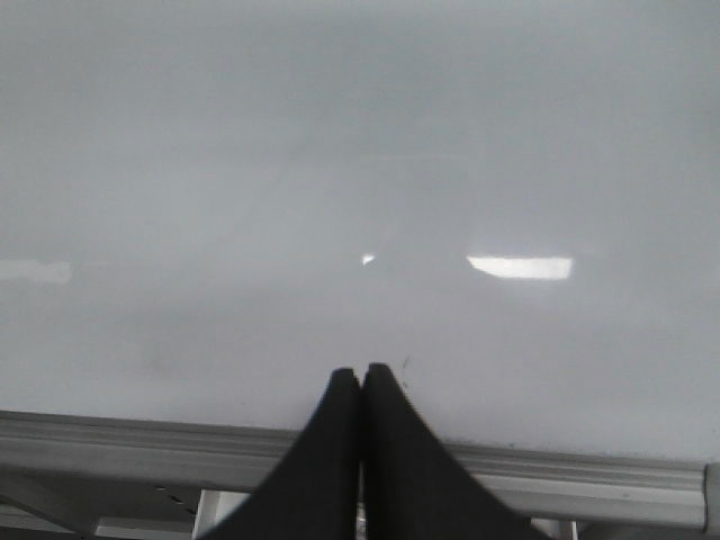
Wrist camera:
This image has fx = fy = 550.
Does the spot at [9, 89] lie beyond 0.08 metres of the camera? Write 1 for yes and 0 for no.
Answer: 1
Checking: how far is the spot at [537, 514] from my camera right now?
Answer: 0.160 metres.
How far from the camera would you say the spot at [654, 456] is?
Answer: 0.159 metres.
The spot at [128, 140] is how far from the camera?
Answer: 0.169 metres.
